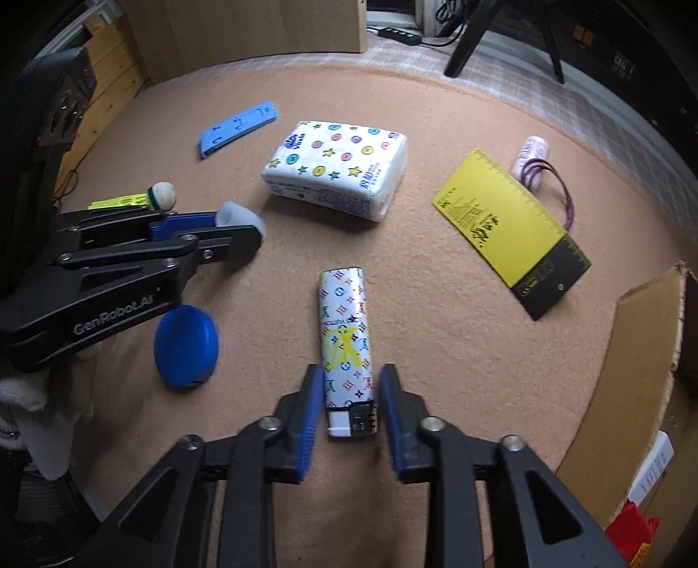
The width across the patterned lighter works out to 0.9 in.
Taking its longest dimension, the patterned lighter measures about 3.2 in.
